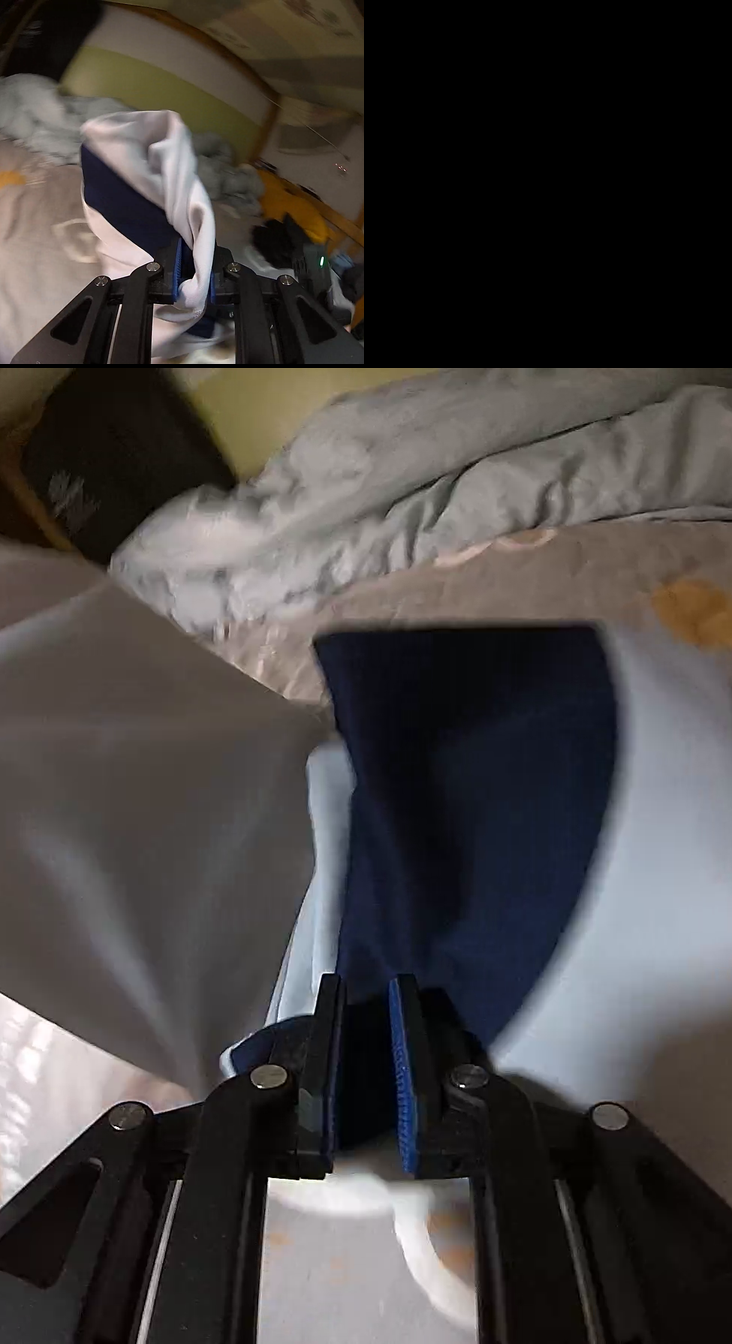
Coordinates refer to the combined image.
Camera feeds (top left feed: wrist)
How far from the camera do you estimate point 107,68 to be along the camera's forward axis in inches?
29.56

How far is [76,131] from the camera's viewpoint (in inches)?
19.74

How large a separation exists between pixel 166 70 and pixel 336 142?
1.151 metres

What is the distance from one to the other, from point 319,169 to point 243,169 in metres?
0.562

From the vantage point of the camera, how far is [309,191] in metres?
0.885

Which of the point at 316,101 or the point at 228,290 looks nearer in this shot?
the point at 228,290

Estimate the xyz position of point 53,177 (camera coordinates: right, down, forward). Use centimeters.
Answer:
(-38.2, -1.7, 40.5)

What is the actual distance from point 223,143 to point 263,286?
1.091m

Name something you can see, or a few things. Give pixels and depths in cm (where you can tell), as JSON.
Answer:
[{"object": "yellow cloth", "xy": [291, 201], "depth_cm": 78.2}, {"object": "beige sheet", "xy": [11, 210]}]

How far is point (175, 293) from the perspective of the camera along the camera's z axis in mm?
66

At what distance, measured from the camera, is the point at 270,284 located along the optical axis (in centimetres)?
6.5

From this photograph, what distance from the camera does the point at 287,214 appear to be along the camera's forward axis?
0.466 metres

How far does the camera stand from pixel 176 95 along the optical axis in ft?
3.206

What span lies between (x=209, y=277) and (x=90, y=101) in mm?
719

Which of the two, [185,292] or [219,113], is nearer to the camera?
[185,292]

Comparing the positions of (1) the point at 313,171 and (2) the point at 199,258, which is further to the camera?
(1) the point at 313,171

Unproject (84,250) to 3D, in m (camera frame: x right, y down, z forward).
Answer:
(-0.178, 0.120, 0.256)

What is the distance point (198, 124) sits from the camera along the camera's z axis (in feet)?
3.647
